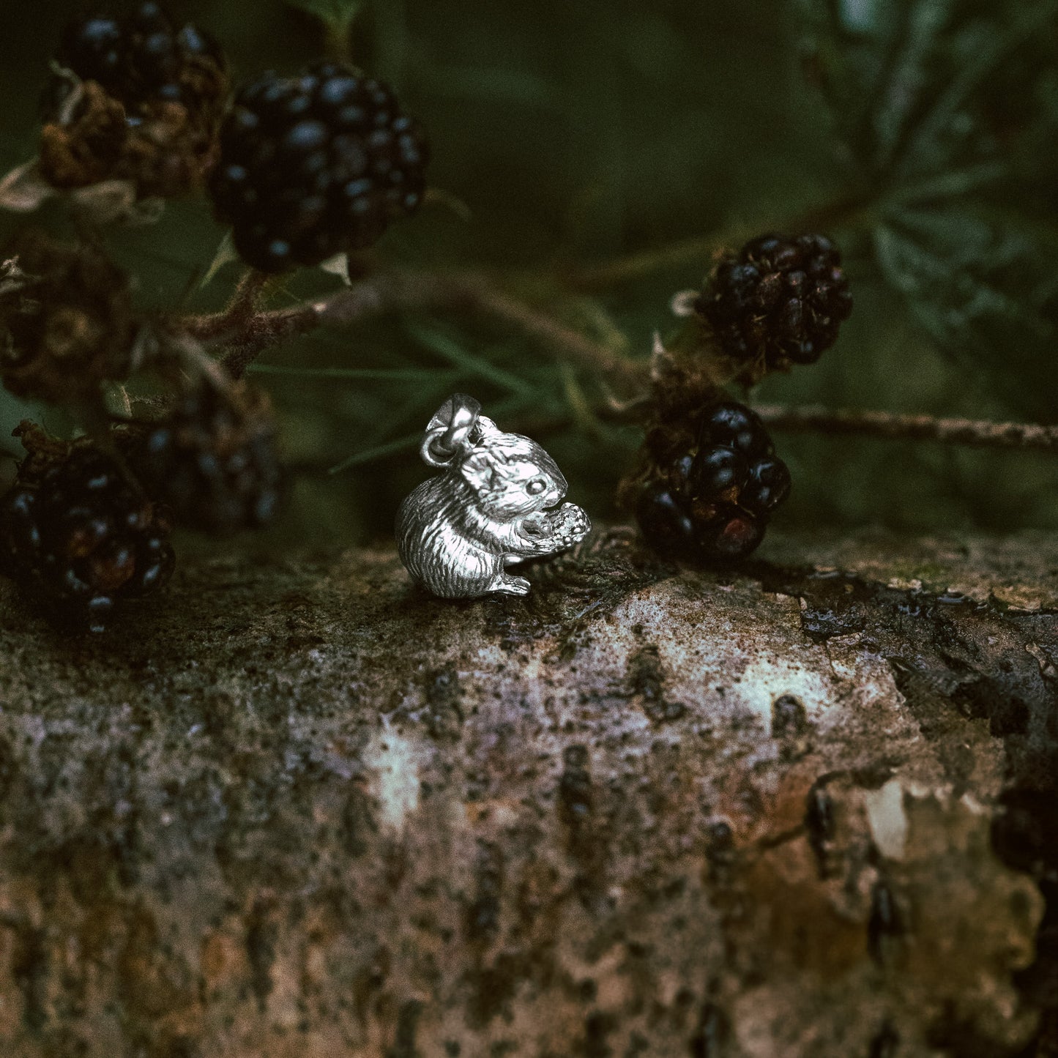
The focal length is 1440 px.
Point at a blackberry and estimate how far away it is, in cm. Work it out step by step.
Location: (315, 166)
Endpoints: (222, 219), (406, 116)
Size in pixels = √((406 - 222)² + (219 - 116)²) = 211 px
Actual size ≈ 1.6 cm
Depth = focal length · actual size / size in pixels = 1440 · 1.6 / 211 = 10.9 cm
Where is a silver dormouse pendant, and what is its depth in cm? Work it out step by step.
Location: (482, 506)
Endpoints: (471, 597), (479, 404)
Size in pixels = √((479 - 471)² + (597 - 404)²) = 193 px
Actual size ≈ 1.7 cm
Depth = focal length · actual size / size in pixels = 1440 · 1.7 / 193 = 12.7 cm
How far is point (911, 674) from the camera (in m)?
0.116
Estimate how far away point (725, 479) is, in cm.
12.0
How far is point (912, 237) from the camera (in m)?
0.174
